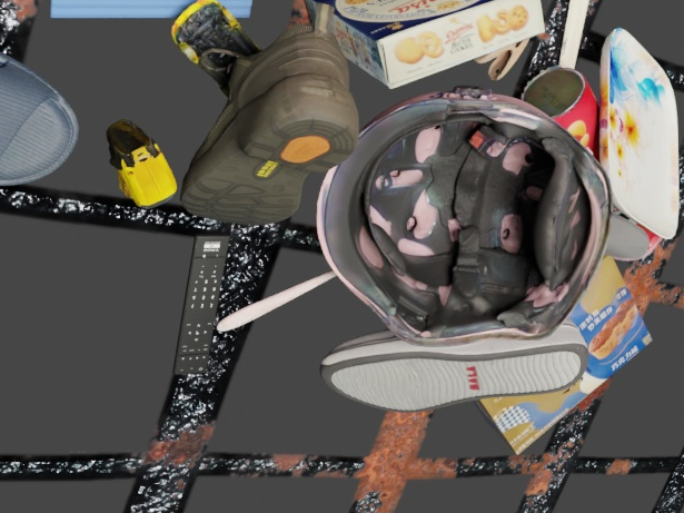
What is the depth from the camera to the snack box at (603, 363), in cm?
111.6
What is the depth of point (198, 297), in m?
0.908
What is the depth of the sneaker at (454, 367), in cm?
101.0
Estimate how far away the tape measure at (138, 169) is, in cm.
80.1
